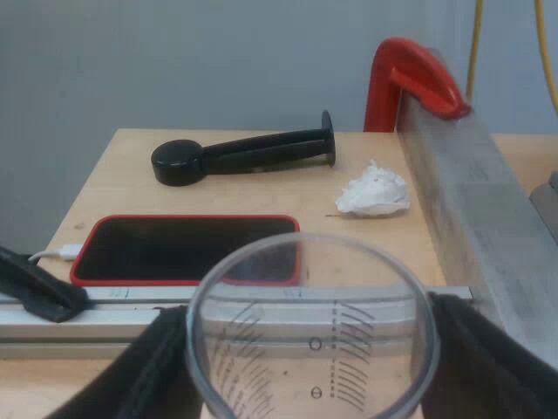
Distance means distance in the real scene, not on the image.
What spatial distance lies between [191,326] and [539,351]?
7.70 inches

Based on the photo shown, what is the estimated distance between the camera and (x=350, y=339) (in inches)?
5.67

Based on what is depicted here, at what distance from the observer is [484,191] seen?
348mm

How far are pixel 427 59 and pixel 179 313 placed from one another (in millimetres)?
385

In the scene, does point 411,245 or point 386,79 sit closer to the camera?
point 411,245

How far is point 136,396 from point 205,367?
0.90 inches

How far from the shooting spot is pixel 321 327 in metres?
0.146

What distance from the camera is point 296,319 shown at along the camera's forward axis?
14.5 cm

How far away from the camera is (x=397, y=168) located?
0.460 meters

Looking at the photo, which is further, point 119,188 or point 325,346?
point 119,188

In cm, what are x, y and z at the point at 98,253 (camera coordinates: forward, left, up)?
(35.1, 12.4, -2.0)

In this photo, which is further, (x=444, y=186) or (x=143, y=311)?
(x=444, y=186)

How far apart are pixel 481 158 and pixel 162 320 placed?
0.325 m

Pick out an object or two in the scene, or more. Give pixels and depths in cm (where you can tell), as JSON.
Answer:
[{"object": "measuring glass", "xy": [314, 340]}, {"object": "grey bar", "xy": [479, 202], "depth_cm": 33.9}, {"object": "red clamp", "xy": [405, 78], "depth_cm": 46.2}, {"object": "aluminium rail", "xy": [113, 306], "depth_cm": 29.8}, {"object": "crumpled white tissue", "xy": [375, 190], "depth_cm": 39.0}]

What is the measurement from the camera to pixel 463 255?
0.317 metres

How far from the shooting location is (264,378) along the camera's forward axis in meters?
0.150

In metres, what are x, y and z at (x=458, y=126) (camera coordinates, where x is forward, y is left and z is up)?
(0.420, -0.136, 0.076)

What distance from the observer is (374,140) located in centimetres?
49.8
